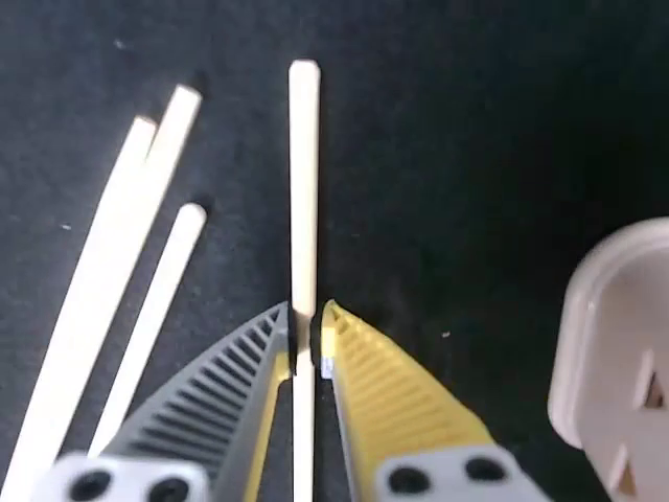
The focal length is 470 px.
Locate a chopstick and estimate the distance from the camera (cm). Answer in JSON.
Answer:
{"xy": [304, 189], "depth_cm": 13.1}

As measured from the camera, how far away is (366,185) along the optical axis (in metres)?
0.13

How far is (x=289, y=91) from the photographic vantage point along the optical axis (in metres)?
0.12

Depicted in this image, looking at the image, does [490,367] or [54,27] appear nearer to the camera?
[54,27]

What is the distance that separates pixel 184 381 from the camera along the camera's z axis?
0.10m

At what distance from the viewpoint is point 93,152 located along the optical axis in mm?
126

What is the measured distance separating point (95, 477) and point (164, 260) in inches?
2.99

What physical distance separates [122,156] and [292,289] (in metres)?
0.06

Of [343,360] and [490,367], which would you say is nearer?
[343,360]

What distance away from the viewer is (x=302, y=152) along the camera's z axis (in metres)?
0.13

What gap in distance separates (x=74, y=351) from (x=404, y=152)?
0.12m

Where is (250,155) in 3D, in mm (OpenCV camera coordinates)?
(-23, -27, 127)

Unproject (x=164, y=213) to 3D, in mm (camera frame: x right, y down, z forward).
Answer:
(-48, -11, 134)

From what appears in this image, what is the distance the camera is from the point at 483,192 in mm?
132

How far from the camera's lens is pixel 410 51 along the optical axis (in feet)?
0.38

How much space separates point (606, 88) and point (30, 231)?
161 mm

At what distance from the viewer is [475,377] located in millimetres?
165
